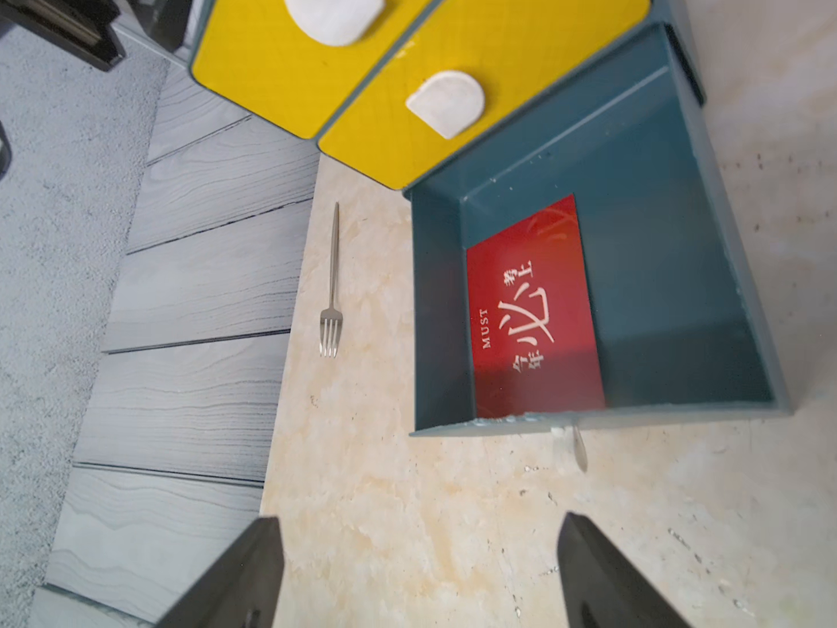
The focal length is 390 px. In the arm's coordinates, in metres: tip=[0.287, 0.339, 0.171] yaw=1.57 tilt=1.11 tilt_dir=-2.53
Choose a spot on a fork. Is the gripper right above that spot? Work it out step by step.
Fork: at (329, 318)
Going straight down, the gripper lands at: (668, 495)
Error right in the image ≈ -0.344 m
Error up in the image ≈ 0.169 m
Image right, in the arm's axes = (cos(yaw), sin(yaw)) = (cos(1.57), sin(1.57)) = (0.001, 1.000)
Image up, in the arm's axes = (-sin(yaw), cos(yaw)) = (-1.000, 0.001)
Move = error right · image right + error up · image up = -0.344 · (0.001, 1.000) + 0.169 · (-1.000, 0.001) = (-0.169, -0.344) m
Target = tip + move = (0.287, 0.339) + (-0.169, -0.344) = (0.118, -0.005) m
Length of the move = √((-0.169)² + (-0.344)²) = 0.383 m
Lined up (within 0.02 m)? 0.383 ≥ 0.02, so no
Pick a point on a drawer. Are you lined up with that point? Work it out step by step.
Drawer: at (547, 0)
Going straight down, the gripper lands at: (668, 495)
Error right in the image ≈ 0.030 m, ignoring height (the point only appears left of the landing spot because of the viewpoint)
Error up in the image ≈ 0.186 m
Image right, in the arm's axes = (cos(yaw), sin(yaw)) = (cos(1.57), sin(1.57)) = (0.001, 1.000)
Image up, in the arm's axes = (-sin(yaw), cos(yaw)) = (-1.000, 0.001)
Move = error right · image right + error up · image up = 0.030 · (0.001, 1.000) + 0.186 · (-1.000, 0.001) = (-0.186, 0.030) m
Target = tip + move = (0.287, 0.339) + (-0.186, 0.030) = (0.101, 0.369) m
Length of the move = √((-0.186)² + 0.030²) = 0.188 m
Lined up (within 0.02 m)? 0.188 ≥ 0.02, so no
